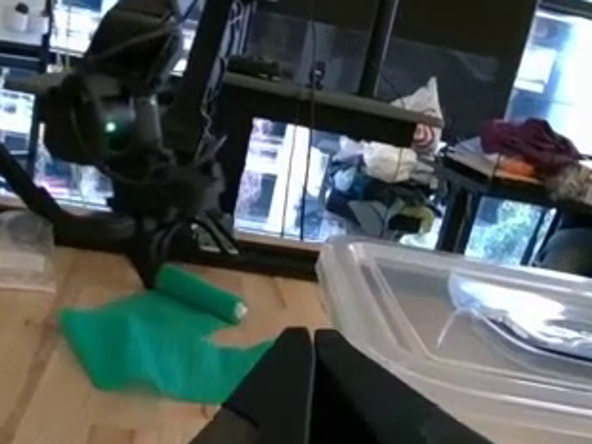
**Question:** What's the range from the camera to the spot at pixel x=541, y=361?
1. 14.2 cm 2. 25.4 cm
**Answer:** 2

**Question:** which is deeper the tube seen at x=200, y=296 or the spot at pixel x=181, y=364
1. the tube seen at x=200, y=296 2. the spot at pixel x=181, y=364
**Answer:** 1

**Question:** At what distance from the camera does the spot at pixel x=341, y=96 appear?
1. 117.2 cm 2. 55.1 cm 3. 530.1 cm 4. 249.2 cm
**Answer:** 1

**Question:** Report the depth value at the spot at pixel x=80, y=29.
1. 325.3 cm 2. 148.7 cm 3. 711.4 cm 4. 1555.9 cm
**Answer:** 1

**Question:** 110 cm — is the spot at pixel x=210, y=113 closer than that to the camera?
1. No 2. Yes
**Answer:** 2

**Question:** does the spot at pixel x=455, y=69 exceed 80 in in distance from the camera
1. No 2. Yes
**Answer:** 2

